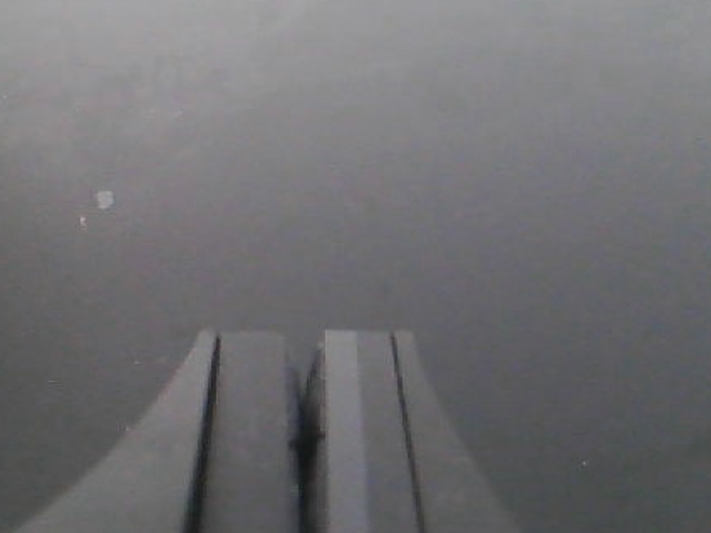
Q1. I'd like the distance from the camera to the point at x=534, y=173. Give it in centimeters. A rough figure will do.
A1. approximately 38 cm

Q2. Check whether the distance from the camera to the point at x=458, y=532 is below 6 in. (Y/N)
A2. Y

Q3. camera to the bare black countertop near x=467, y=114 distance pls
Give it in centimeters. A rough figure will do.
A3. approximately 42 cm

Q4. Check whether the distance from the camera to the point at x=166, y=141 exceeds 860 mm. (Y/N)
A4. N

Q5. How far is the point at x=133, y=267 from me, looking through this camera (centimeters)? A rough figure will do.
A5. approximately 34 cm

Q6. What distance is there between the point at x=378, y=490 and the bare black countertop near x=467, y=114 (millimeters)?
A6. approximately 354 mm

